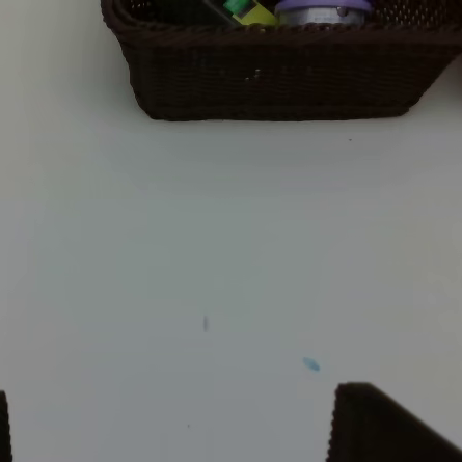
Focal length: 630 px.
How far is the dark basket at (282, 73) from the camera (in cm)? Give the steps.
Actual size ≈ 25.1 cm
Edges: (126, 60), (453, 60)
Apparent size = 453 - 126 = 327 px
Distance from the camera = focal length × actual size / apparent size = 630 × 25.1 / 327 = 48.4 cm
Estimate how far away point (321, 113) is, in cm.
54.2
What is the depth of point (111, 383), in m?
0.396
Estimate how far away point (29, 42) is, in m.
0.607
